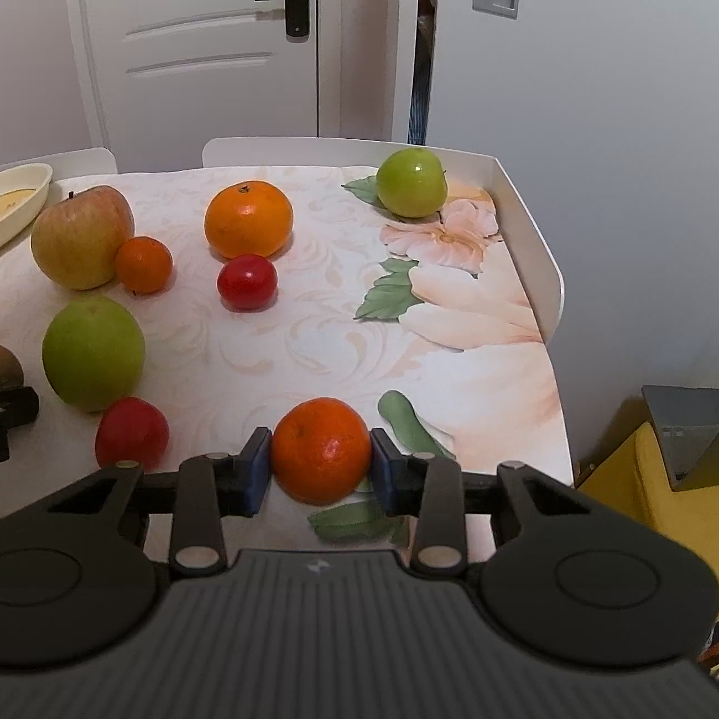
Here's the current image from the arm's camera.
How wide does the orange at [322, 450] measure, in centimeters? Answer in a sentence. To grasp the orange at [322, 450], the gripper must open about 3.3 centimeters.
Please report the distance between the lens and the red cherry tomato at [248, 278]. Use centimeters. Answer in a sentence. The red cherry tomato at [248, 278] appears at a camera distance of 21.4 centimeters.
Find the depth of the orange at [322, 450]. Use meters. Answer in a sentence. In this image, the depth of the orange at [322, 450] is roughly 0.121 meters.
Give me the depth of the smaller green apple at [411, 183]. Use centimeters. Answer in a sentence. The smaller green apple at [411, 183] lies at roughly 27.2 centimeters from the camera.
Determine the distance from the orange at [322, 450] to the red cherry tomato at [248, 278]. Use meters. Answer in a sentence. distance from the orange at [322, 450] to the red cherry tomato at [248, 278] is roughly 0.120 meters
